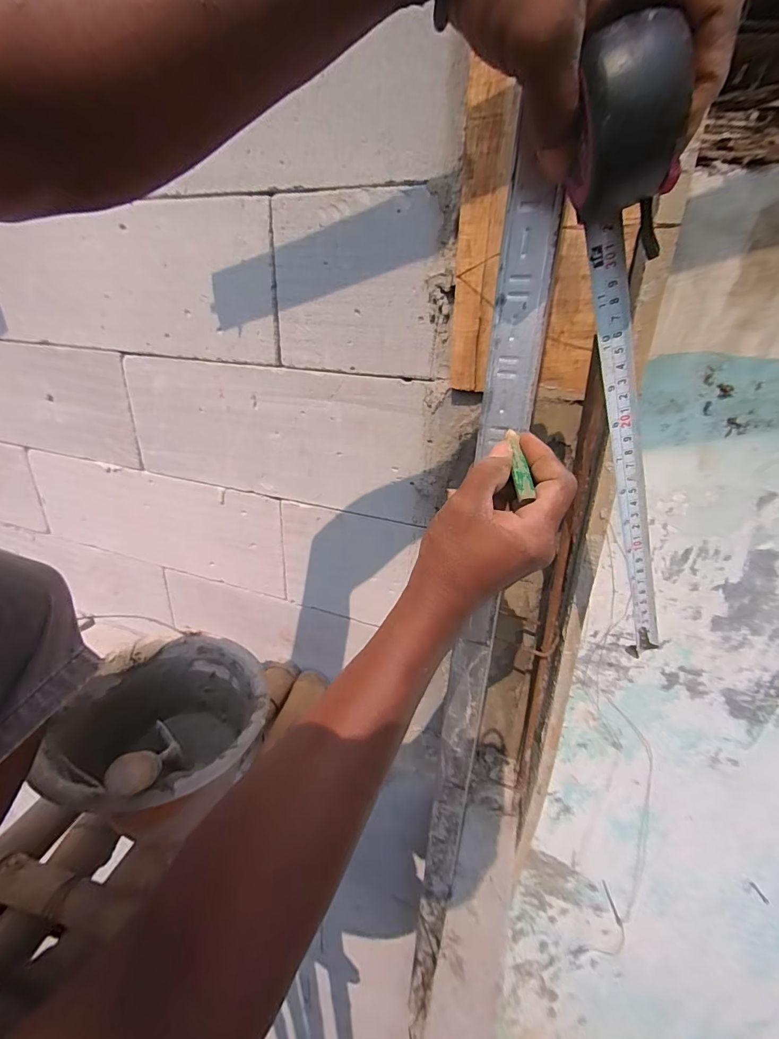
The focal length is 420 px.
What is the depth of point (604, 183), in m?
0.25
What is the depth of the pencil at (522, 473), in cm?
27.7
